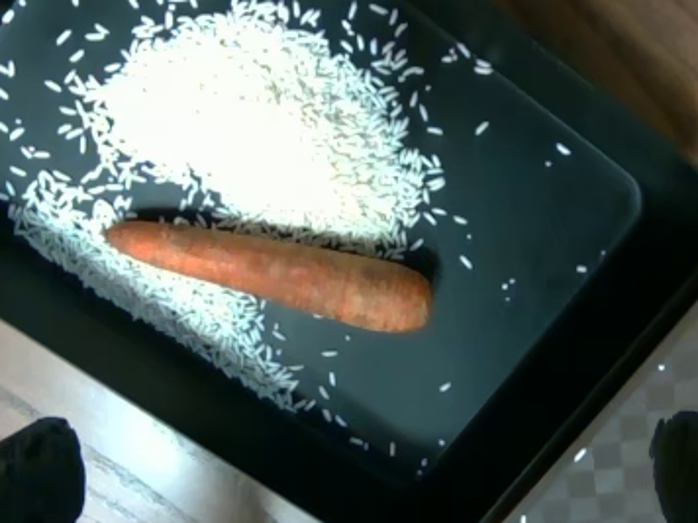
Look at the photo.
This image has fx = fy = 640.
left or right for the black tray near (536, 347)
right
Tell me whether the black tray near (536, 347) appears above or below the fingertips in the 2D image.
above
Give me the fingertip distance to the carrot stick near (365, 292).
14.6cm
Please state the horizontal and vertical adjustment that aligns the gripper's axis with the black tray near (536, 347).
right 7.3cm, then down 9.3cm
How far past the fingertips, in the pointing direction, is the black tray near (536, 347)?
14.7cm
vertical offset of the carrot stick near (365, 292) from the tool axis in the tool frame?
down 5.7cm
